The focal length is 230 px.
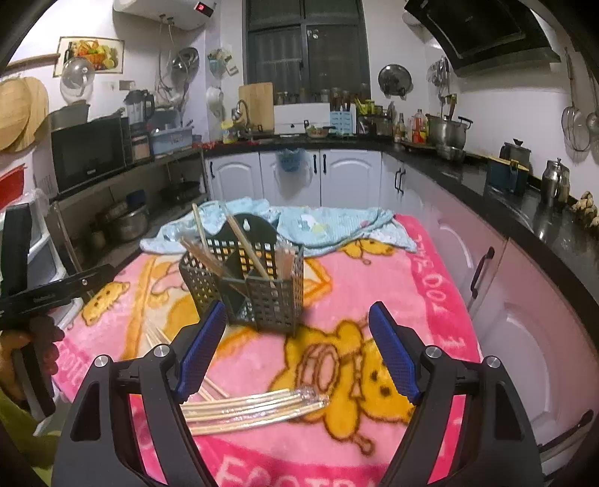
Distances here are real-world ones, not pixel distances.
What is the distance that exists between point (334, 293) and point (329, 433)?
0.246 metres

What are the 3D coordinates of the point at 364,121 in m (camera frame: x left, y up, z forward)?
(-0.555, 1.026, 1.653)

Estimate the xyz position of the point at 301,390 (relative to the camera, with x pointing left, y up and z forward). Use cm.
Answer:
(-0.5, -17.8, 24.4)

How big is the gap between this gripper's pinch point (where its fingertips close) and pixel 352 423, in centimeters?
19.1

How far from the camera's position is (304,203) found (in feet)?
5.256

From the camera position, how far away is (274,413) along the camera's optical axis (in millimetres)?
216

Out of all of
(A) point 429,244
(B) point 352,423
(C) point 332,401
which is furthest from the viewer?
(A) point 429,244

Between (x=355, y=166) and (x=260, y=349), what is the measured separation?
136.0cm

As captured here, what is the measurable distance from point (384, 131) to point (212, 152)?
1.352m

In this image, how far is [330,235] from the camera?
553 mm

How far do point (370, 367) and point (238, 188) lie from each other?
1.545 m

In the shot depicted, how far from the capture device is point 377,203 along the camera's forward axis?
4.936 feet

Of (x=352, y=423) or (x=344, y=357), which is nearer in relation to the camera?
(x=352, y=423)

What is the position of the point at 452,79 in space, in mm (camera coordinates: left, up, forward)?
(-1103, 1182, 1016)

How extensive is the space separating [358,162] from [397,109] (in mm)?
792

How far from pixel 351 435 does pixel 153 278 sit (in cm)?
50.1

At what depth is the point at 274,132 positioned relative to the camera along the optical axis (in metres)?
1.879

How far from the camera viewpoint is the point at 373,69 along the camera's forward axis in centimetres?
145.9

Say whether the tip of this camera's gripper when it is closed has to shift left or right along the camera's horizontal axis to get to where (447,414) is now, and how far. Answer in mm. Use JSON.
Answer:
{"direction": "right", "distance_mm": 44}

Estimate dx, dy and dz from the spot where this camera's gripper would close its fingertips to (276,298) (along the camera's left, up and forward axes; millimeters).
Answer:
(28, -32, 164)

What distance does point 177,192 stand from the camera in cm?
140.0

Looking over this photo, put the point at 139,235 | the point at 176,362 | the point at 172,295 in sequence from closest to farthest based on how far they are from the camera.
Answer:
the point at 176,362 → the point at 172,295 → the point at 139,235

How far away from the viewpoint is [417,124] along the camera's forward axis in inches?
51.42

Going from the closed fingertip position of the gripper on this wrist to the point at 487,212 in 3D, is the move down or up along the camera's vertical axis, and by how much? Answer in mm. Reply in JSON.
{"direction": "up", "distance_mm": 104}

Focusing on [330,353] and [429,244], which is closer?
[330,353]

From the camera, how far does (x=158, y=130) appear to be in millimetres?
1076

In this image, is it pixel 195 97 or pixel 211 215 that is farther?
pixel 195 97
